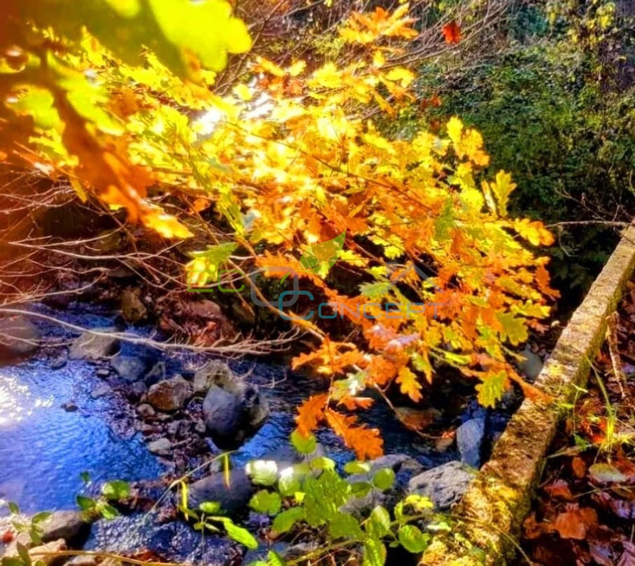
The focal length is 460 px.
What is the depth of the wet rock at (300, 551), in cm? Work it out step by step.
Edges: (281, 554), (318, 544)
Real size ≈ 28.7 cm
Size in pixels = √((318 - 281)² + (554 - 544)²) = 38 px
Distance from the camera = focal length × real size / size in pixels = 460 × 28.7 / 38 = 347.4 cm
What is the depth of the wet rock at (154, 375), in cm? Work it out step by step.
Edges: (165, 363), (145, 384)
Real size ≈ 37.5 cm
Size in pixels = √((165 - 145)² + (384 - 363)²) = 29 px
Distance from the camera = focal length × real size / size in pixels = 460 × 37.5 / 29 = 594.8 cm
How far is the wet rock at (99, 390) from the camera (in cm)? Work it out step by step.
Edges: (90, 395), (111, 387)
Real size ≈ 27.1 cm
Size in pixels = √((111 - 90)² + (395 - 387)²) = 22 px
Distance from the camera = focal length × real size / size in pixels = 460 × 27.1 / 22 = 566.6 cm
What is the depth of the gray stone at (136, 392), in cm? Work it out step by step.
Edges: (139, 380), (139, 402)
Real size ≈ 26.7 cm
Size in pixels = 402 - 380 = 22 px
Distance from the camera = focal length × real size / size in pixels = 460 × 26.7 / 22 = 558.3 cm
